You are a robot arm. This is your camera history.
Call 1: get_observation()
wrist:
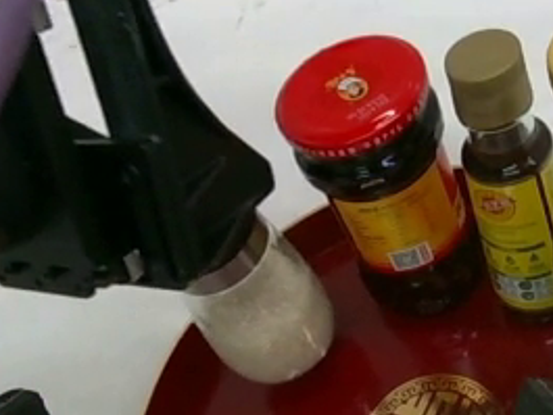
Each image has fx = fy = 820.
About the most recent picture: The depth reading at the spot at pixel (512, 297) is 376 millimeters.
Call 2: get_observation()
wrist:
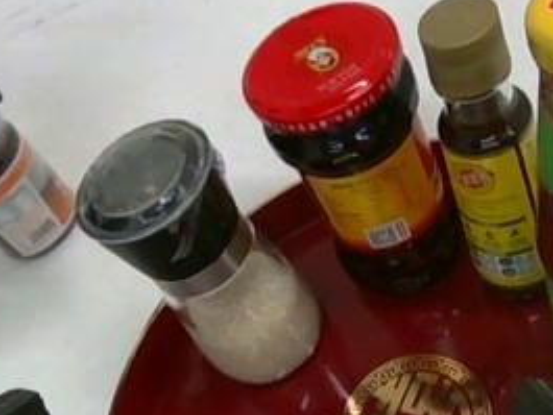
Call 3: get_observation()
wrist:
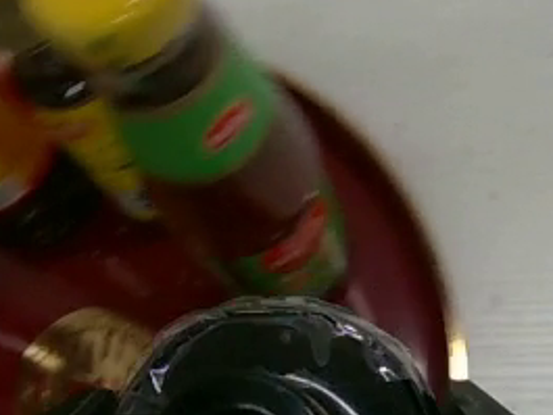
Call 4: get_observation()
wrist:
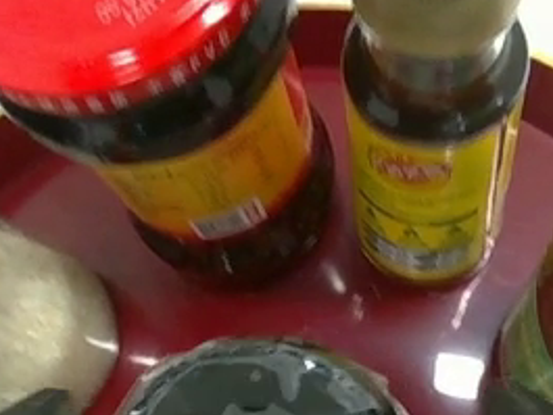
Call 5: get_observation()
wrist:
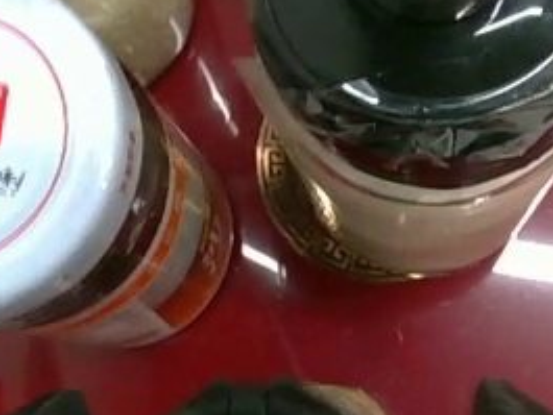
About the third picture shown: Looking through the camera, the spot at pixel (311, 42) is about 376 millimeters away.
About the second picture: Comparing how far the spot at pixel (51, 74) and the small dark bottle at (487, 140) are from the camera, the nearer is the small dark bottle at (487, 140).
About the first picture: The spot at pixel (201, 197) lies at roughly 288 millimeters from the camera.
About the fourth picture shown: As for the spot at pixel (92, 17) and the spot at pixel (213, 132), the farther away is the spot at pixel (213, 132).
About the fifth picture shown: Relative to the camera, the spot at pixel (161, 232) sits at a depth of 166 millimeters.
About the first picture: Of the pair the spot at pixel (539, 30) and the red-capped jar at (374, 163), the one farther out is the spot at pixel (539, 30).
